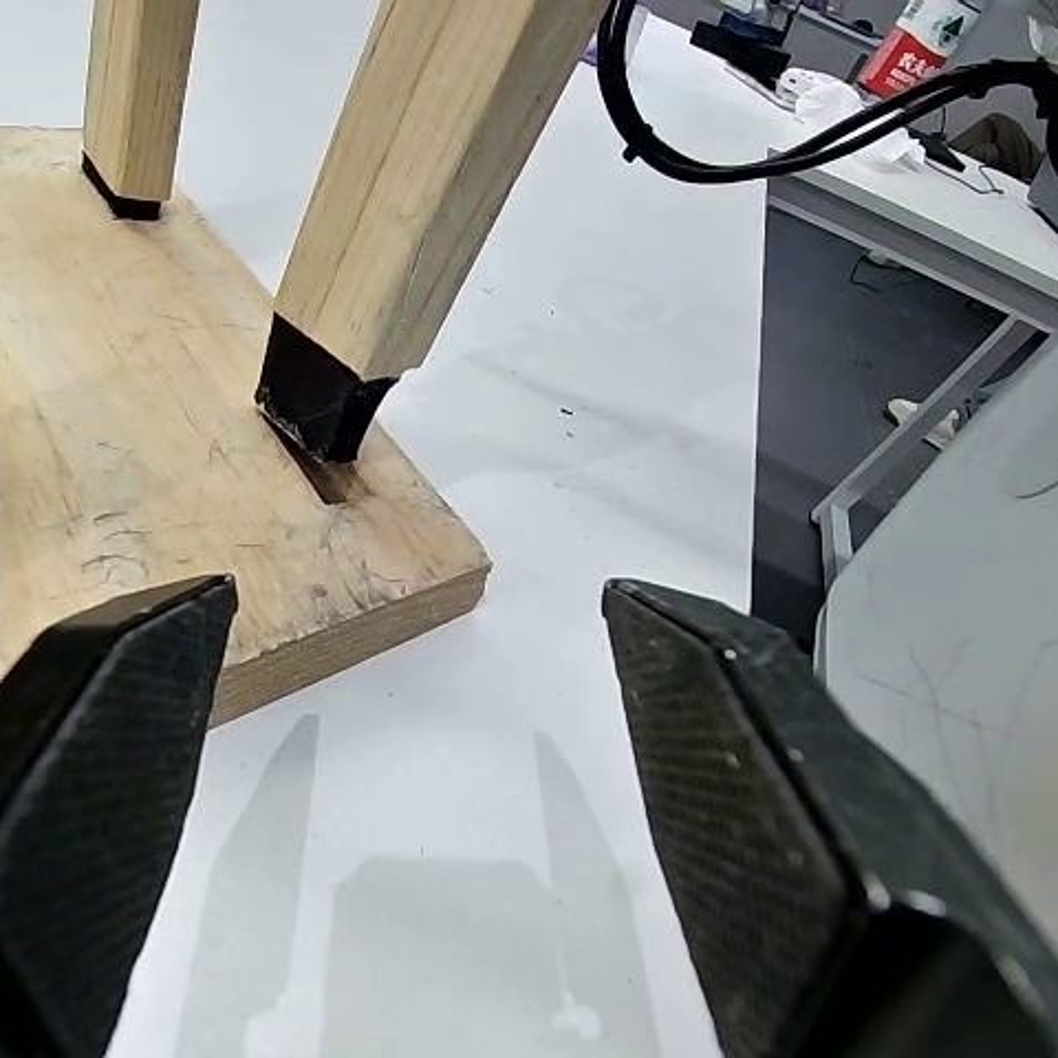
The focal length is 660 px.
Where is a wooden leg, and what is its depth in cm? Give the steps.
Position in the image: (142, 38)
Opposite edges: (88, 103), (182, 111)
Size in the image = sqrt((182 - 88)^2 + (111 - 103)^2) = 94 px
Actual size ≈ 3.0 cm
Distance = focal length * actual size / size in the image = 660 * 3.0 / 94 = 21.1 cm
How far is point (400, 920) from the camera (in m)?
0.13
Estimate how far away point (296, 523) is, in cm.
15.7
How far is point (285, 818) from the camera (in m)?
0.14
